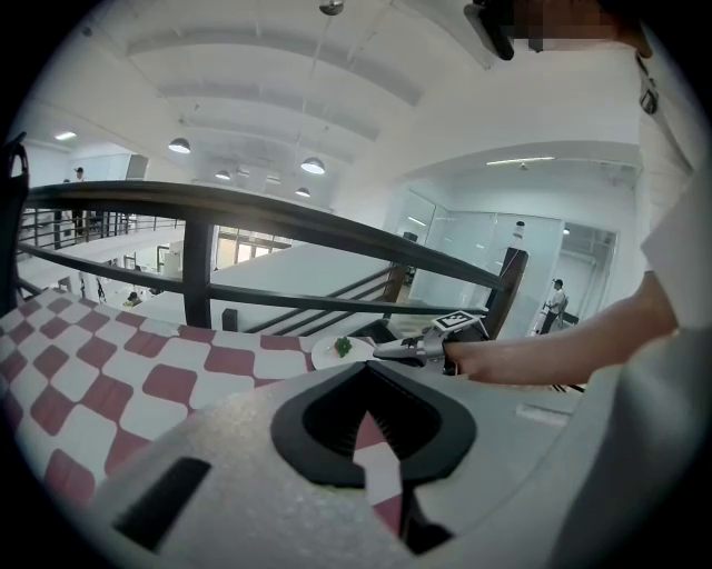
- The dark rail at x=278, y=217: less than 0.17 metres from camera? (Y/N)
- N
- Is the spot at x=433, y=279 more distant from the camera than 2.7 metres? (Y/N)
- Y
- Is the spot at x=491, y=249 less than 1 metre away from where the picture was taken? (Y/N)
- N
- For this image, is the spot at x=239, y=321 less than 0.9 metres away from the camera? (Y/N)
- N
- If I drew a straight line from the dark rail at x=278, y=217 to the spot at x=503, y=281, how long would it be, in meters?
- 1.36 metres
